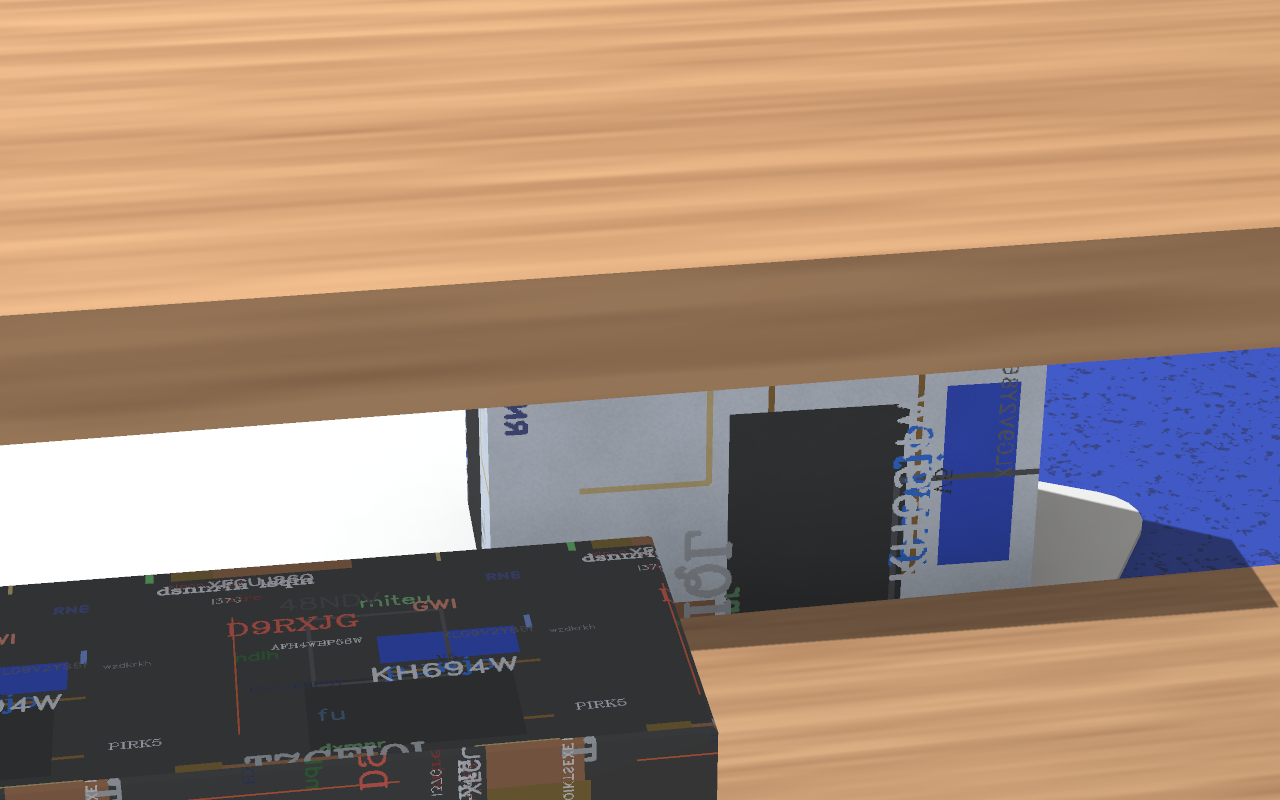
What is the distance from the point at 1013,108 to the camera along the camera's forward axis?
0.357 metres

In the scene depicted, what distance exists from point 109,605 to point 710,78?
17.3 cm

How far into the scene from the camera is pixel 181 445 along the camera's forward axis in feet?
2.376

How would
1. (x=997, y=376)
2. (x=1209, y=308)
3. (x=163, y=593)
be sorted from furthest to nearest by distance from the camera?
(x=997, y=376) → (x=163, y=593) → (x=1209, y=308)

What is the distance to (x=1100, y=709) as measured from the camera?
583 millimetres

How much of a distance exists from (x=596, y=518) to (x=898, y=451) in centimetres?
7.1

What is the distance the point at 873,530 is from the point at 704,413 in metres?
0.052

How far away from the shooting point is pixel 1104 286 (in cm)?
32.1

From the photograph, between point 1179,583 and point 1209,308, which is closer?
point 1209,308

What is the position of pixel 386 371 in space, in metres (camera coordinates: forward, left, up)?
(0.310, 0.028, 0.003)

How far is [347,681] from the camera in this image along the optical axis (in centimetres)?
46.0

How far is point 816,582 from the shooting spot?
64.3 centimetres

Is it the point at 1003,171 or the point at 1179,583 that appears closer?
the point at 1003,171

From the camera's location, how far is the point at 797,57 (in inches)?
14.75

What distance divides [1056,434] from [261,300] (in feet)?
1.504

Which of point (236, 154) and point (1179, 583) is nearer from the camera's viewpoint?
point (236, 154)

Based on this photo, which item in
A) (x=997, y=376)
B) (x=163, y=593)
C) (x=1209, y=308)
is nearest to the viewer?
(x=1209, y=308)

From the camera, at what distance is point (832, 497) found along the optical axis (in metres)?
0.634

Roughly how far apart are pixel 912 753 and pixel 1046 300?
0.856 feet

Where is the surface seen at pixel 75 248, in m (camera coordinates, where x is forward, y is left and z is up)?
(0.315, 0.065, 0.017)

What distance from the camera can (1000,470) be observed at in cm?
63.7

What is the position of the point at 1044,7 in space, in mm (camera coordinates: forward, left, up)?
(394, -58, 56)

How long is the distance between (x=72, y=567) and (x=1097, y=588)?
0.244 m
